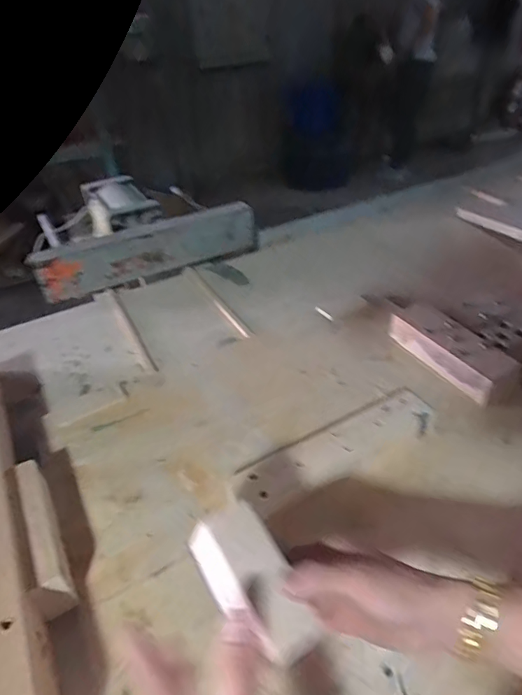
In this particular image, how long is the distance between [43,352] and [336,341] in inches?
22.20

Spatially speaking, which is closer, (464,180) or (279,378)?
(279,378)

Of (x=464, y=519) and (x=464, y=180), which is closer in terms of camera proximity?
(x=464, y=519)

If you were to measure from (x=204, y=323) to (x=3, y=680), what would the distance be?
66.3 centimetres

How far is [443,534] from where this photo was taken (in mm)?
554

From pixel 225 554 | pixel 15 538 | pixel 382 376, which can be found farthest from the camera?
pixel 382 376

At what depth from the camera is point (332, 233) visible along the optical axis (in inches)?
47.40

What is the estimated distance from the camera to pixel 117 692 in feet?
1.461

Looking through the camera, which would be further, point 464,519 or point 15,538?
point 464,519

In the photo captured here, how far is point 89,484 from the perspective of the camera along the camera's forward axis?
0.631 meters

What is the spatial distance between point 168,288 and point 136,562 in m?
0.654

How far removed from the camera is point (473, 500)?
1.922 ft

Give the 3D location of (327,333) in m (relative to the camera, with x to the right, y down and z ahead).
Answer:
(0.127, -0.026, 0.883)

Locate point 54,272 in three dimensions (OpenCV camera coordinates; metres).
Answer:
(-0.439, -0.160, 0.982)

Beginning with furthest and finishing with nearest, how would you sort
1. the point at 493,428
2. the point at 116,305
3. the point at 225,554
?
the point at 116,305, the point at 493,428, the point at 225,554

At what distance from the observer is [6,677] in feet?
1.267

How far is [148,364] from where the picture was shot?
0.858m

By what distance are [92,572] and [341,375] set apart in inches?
18.33

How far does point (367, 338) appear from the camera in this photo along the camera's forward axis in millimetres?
864

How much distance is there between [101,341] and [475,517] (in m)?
0.720

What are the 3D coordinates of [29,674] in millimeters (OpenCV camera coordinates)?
(-195, 276, 389)

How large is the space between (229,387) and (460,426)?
36.1cm

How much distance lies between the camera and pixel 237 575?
31.9cm
